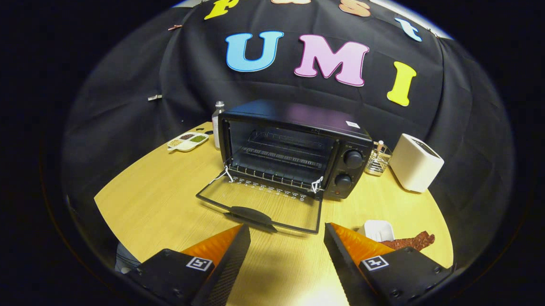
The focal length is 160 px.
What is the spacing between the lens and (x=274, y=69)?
0.694 meters

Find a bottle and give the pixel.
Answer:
[215, 115]

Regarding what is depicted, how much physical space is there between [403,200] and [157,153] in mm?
922

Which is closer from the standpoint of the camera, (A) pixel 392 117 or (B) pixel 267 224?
(B) pixel 267 224

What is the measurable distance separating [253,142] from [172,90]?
77.5 centimetres

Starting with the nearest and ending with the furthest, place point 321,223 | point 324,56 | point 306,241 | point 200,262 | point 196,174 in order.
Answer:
point 200,262, point 306,241, point 321,223, point 196,174, point 324,56

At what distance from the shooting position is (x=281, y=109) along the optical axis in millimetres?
383

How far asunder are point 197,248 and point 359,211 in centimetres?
35.2

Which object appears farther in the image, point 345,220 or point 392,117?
point 392,117

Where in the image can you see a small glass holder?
(378, 160)

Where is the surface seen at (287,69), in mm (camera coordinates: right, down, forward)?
(62, -490, 683)

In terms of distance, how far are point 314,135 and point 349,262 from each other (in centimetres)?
25.7

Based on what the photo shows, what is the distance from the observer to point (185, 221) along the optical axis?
0.271 meters

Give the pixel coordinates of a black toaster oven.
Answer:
[294, 146]

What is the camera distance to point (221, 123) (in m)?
0.336

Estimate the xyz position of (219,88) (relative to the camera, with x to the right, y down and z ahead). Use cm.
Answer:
(-30.2, -41.6, 77.5)

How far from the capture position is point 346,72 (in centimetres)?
62.0

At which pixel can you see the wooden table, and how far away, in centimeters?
(159, 196), 32.8 centimeters

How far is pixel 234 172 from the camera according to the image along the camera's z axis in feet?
1.291

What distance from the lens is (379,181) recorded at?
412 mm

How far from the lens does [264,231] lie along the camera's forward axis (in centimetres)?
26.5

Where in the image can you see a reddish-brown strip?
(413,241)

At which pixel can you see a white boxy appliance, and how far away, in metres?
(415, 162), 0.332 metres
